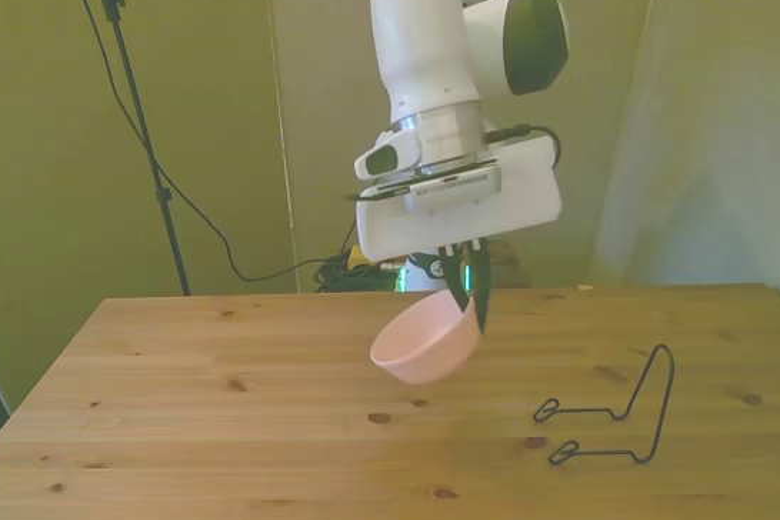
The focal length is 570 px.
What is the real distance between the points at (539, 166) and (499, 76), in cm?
10.8
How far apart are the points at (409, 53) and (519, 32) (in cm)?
12.0
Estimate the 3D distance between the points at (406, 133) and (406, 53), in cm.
6.7
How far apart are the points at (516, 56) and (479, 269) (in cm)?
20.6
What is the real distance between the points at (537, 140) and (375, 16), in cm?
19.0
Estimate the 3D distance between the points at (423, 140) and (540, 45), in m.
0.150
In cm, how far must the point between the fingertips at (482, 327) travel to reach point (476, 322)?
1.6
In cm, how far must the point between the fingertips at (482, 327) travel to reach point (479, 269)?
6.5
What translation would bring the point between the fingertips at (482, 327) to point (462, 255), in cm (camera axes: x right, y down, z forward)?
-2.7, -7.3, -2.8
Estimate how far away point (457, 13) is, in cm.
50.6
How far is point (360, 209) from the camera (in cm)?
56.0
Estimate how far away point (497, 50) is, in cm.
55.0
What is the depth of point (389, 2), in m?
0.498
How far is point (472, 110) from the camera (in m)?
0.518
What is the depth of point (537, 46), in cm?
53.6
